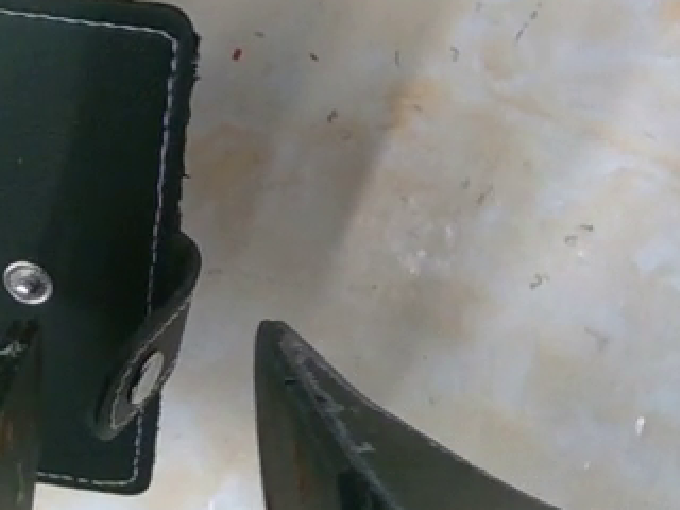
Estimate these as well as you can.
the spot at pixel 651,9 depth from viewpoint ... 212 mm
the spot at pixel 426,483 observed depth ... 87 mm
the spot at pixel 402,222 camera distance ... 223 mm
